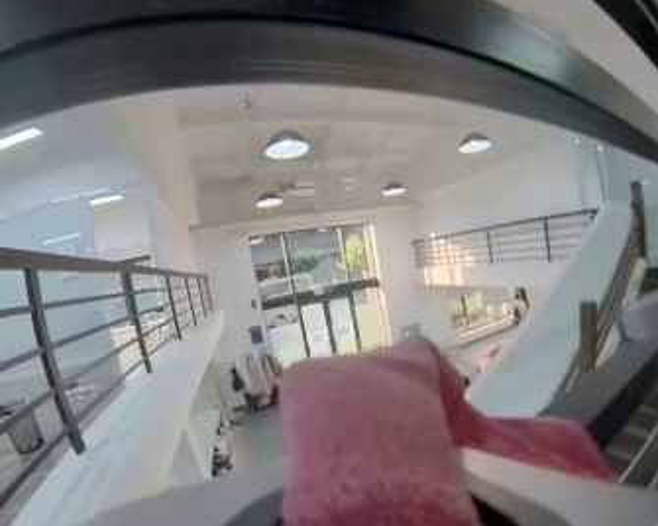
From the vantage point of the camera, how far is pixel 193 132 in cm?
453.3

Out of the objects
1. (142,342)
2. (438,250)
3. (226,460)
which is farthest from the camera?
(438,250)

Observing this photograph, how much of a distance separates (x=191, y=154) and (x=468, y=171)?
563.4 centimetres

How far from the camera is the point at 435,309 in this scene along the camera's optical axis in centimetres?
762.3

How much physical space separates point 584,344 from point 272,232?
6.655 metres

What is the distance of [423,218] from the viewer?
768.2 centimetres

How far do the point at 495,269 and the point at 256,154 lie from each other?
17.227ft

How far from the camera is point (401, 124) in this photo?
5048 mm

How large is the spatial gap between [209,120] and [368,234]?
16.031 ft

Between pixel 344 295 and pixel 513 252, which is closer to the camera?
pixel 513 252

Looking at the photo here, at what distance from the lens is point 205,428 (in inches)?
131.20

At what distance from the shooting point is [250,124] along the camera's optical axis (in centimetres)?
456.3

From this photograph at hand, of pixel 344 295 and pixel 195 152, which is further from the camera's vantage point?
pixel 344 295

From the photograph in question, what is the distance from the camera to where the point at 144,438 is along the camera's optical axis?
1211mm

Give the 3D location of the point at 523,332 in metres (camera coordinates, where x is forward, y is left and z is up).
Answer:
(2.147, -1.662, -0.580)

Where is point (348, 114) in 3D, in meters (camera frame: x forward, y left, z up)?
(4.813, -0.276, 2.514)

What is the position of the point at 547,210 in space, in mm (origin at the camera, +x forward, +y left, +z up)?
(4336, -3763, 1017)

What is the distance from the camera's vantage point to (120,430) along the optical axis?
3.923 ft

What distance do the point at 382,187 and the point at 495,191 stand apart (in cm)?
284.4

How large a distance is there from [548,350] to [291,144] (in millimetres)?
3421

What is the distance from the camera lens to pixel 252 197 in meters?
6.877

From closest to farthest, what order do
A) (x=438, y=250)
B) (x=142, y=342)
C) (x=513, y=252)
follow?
(x=142, y=342) → (x=513, y=252) → (x=438, y=250)

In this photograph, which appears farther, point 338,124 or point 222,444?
point 338,124
